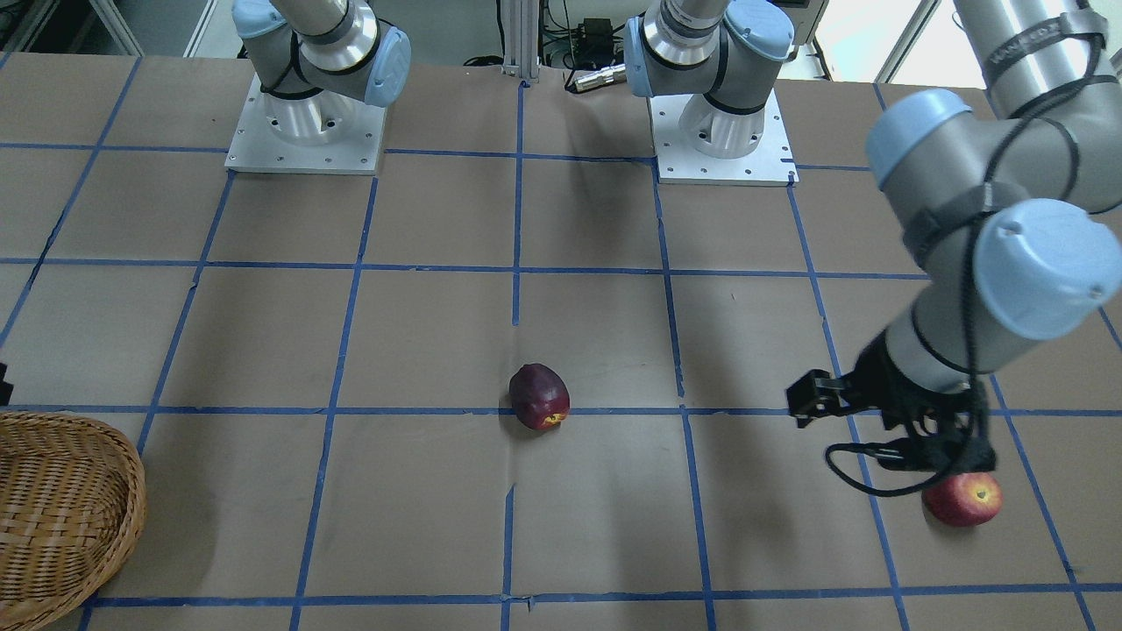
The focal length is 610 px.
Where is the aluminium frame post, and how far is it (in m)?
(521, 17), 1.088 m
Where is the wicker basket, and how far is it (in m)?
(74, 489), 0.752 m
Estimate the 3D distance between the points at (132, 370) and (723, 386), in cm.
83.7
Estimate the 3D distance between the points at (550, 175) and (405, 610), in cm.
71.2
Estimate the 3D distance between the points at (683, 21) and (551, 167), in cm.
34.4
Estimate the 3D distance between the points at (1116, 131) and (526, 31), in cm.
90.5
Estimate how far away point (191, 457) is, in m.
0.80
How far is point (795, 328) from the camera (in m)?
0.94
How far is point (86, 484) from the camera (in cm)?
75.9
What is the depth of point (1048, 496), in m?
0.83
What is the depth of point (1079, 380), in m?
0.91
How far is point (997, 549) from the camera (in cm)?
78.5
